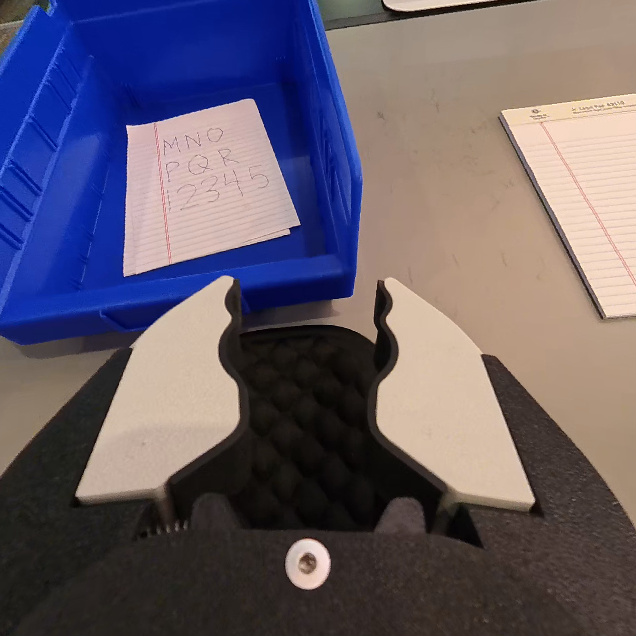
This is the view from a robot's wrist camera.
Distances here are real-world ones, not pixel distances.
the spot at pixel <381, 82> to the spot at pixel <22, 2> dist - 358.4 centimeters
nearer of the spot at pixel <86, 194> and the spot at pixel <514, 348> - the spot at pixel <514, 348>
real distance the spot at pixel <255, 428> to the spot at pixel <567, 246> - 23.5 centimeters
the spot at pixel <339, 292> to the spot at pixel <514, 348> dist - 11.0 centimeters
